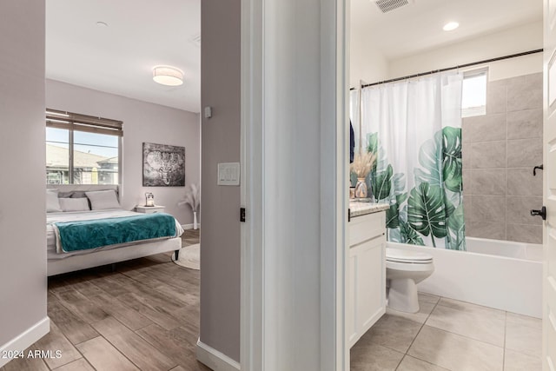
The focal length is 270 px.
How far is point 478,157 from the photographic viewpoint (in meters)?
3.28

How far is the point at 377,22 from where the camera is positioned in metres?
2.91

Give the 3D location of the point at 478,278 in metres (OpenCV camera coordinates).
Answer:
(1.73, 0.80, 2.36)

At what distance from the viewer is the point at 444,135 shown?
271 centimetres

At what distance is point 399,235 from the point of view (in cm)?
290

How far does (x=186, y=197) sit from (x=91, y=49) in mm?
3498

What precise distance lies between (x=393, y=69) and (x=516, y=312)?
3.12m

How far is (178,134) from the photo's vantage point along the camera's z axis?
6188mm

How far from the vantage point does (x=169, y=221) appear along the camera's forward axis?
3771 millimetres

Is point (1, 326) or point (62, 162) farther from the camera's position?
point (62, 162)

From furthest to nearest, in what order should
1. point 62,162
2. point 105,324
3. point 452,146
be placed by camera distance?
point 62,162 > point 452,146 > point 105,324

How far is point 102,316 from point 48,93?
13.0 feet

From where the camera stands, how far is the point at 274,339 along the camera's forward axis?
47.1 inches

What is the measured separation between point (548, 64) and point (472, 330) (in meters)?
1.75

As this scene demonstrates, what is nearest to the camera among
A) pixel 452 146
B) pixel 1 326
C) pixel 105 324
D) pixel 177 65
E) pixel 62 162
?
pixel 1 326

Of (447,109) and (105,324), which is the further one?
(447,109)

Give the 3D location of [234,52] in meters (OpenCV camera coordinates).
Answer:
(-0.22, -0.69, 1.41)

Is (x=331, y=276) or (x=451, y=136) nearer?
(x=331, y=276)

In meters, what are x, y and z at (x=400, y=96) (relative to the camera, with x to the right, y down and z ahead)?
(1.32, -0.97, 2.95)

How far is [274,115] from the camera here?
1.18 m

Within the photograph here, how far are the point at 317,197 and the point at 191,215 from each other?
18.6ft

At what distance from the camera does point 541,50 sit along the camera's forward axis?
245 cm

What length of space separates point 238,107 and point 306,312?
105cm
